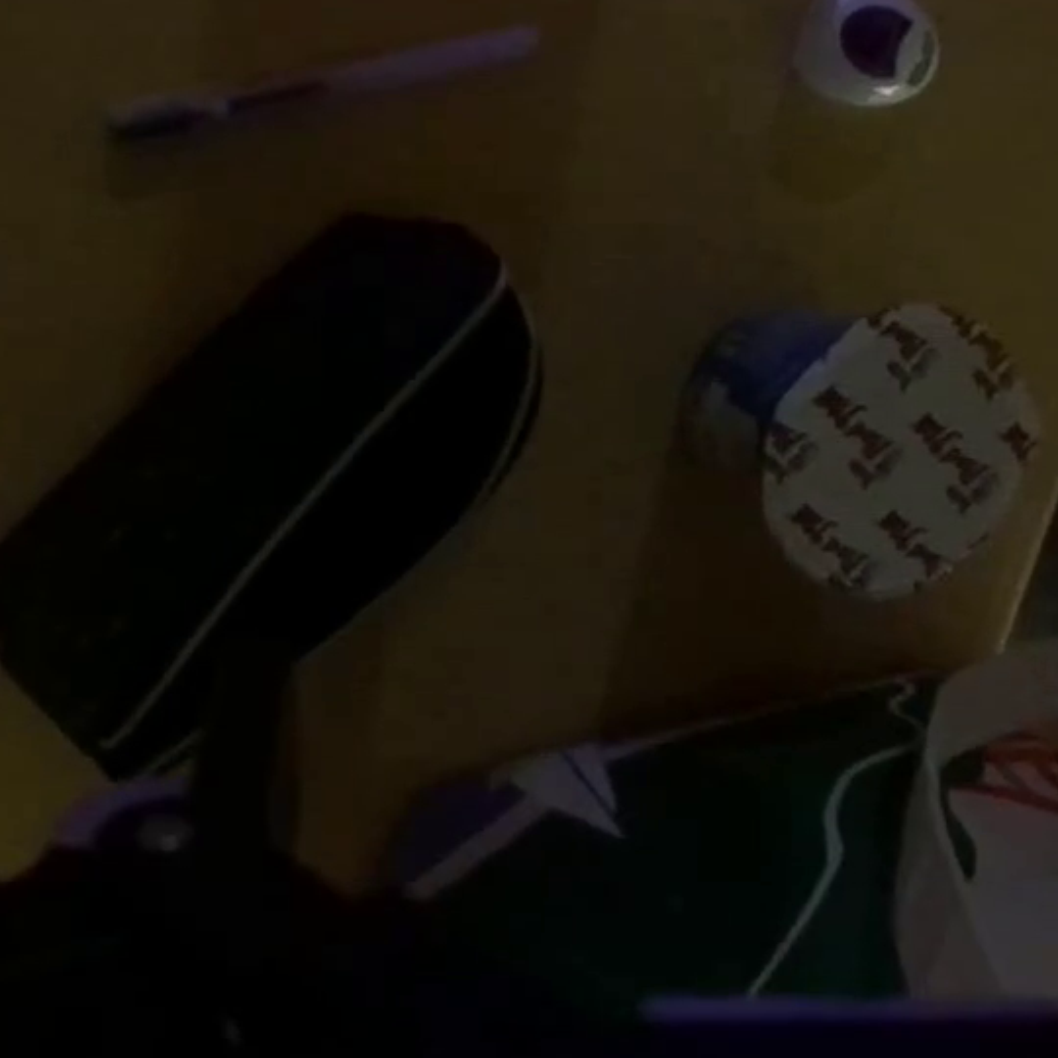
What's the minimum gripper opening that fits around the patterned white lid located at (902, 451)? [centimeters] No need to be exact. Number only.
9
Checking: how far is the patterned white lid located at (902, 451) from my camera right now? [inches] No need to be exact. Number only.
18
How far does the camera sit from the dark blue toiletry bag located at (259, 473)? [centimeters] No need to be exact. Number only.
39
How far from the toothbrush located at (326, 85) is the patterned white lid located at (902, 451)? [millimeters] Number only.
218
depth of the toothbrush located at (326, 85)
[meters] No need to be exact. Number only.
0.46
